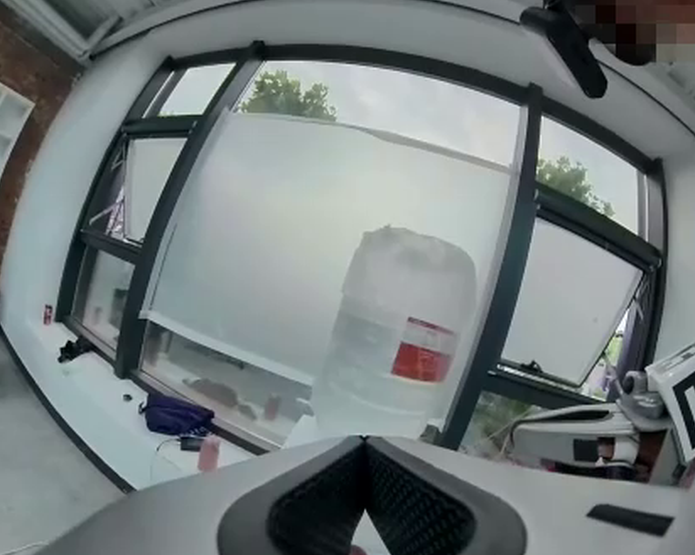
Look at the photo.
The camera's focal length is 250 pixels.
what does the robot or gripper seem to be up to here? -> it's hard to say for sure, but the gripper seems to be near a big clear water jug by the window, maybe about to handle something close to it.
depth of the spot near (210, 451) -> 29.7 in
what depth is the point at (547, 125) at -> 41.1 in
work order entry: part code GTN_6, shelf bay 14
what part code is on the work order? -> the part code is GTN_6.
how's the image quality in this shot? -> it's a bit soft and hazy with strong wide-angle distortion, and the windows are bright with daylight.
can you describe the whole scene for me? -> it's a wide-angle indoor view looking toward big dark-framed windows with pale shades and some trees outside. a large clear water jug with a red and white label stands in front of the glass, with a dark purple bag and a few small items along the sill. the gripper fills the bottom of the view, and there's some light-coloured equipment on the right.
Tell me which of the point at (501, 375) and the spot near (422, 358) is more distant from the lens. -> The point at (501, 375)
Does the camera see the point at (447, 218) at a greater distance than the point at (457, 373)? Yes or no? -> Yes
